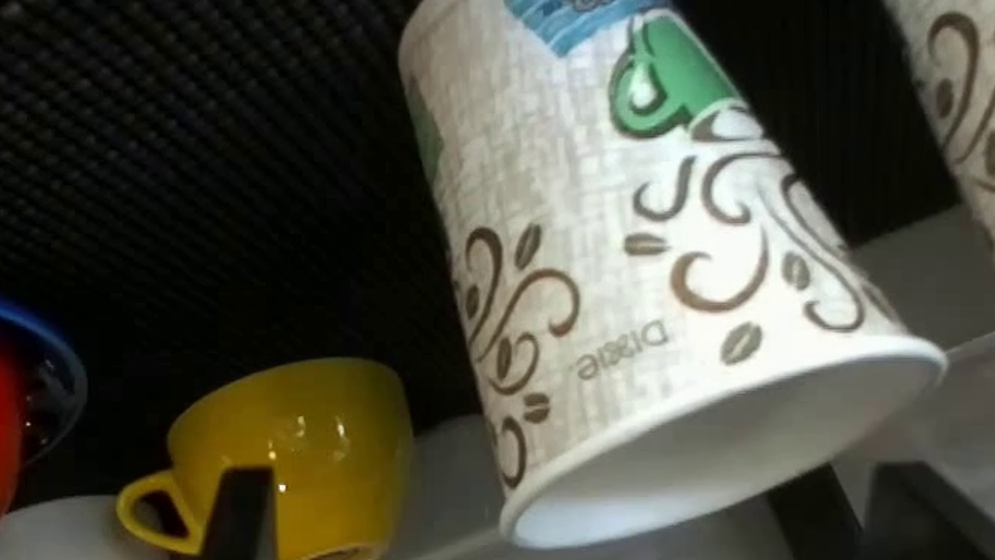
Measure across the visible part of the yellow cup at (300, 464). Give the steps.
Actual span ≈ 8.9 cm
Edge pixels: (169, 428), (405, 494)
Span in pixels = √((405 - 169)² + (494 - 428)²) = 245 px
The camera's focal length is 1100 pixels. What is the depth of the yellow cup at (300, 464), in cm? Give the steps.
Depth = focal length · actual span / span in pixels = 1100 · 8.9 / 245 = 40.0 cm
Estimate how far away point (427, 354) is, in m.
0.409
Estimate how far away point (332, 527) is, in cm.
38.2
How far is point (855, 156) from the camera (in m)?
0.366
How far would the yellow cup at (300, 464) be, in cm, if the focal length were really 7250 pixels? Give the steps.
Depth = focal length · actual span / span in pixels = 7250 · 8.9 / 245 = 263.4 cm
